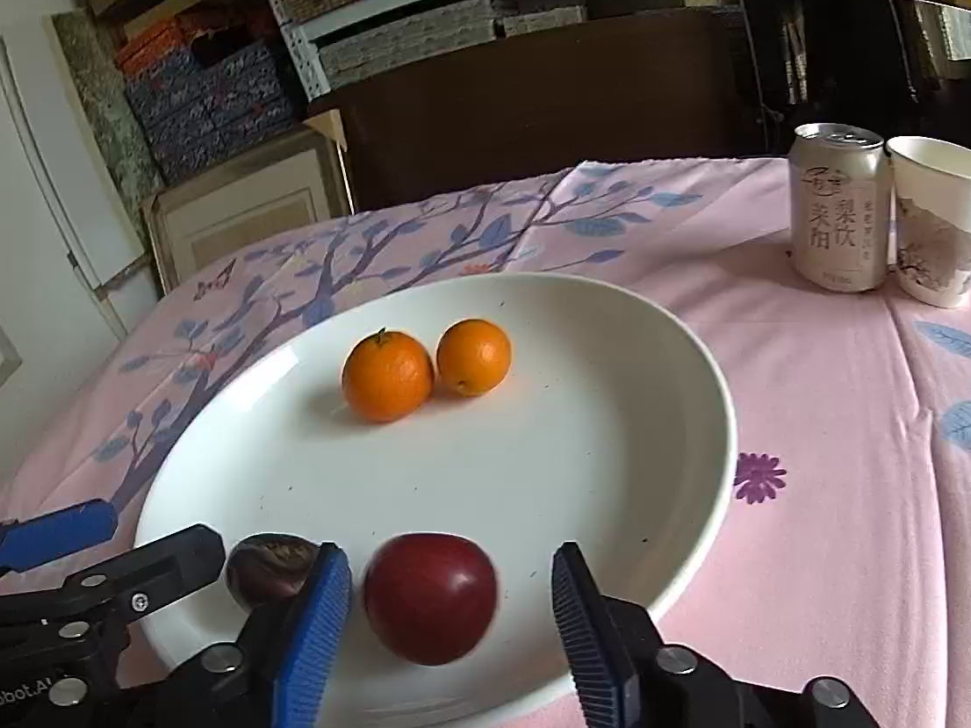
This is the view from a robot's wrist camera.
Give me the depth of the drink can. 213 millimeters
Would you mind estimating how wide the dark fruit at <431, 588> is? 37 millimeters
Distance of the drink can at <841, 196> relative to the dark fruit at <431, 588>? 277 millimeters
